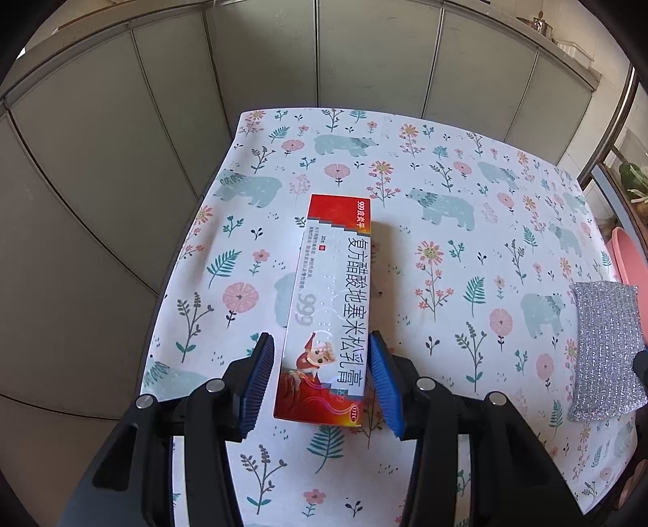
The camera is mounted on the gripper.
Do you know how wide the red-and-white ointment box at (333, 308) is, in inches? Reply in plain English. The red-and-white ointment box at (333, 308) measures 1.5 inches across.
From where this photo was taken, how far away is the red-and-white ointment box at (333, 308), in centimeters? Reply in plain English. From the lens, the red-and-white ointment box at (333, 308) is about 12.2 centimeters away.
